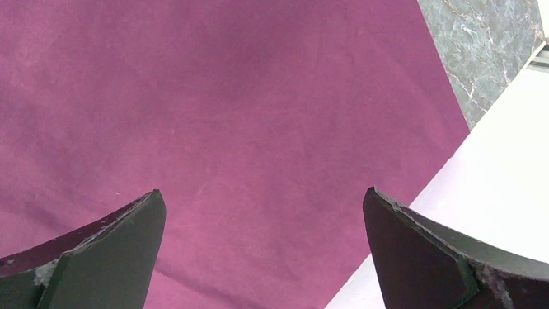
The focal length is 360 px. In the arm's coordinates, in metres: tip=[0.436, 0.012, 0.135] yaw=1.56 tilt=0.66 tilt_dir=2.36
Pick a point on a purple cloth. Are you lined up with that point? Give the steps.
Purple cloth: pixel (228, 82)
Spot straight below the gripper: (182, 118)
Gap right in the image ≈ 0.035 m
Gap up in the image ≈ 0.021 m
Image right, in the arm's axes = (cos(yaw), sin(yaw)) = (cos(1.56), sin(1.56)) = (0.011, 1.000)
Image up, in the arm's axes = (-sin(yaw), cos(yaw)) = (-1.000, 0.011)
Move = gap right · image right + gap up · image up = 0.035 · (0.011, 1.000) + 0.021 · (-1.000, 0.011) = (-0.021, 0.035) m
Target = tip + move = (0.436, 0.012) + (-0.021, 0.035) = (0.415, 0.047) m
Distance to move = √((-0.021)² + 0.035²) = 0.041 m
Lined up (within 0.02 m)? 0.041 ≥ 0.02, so no
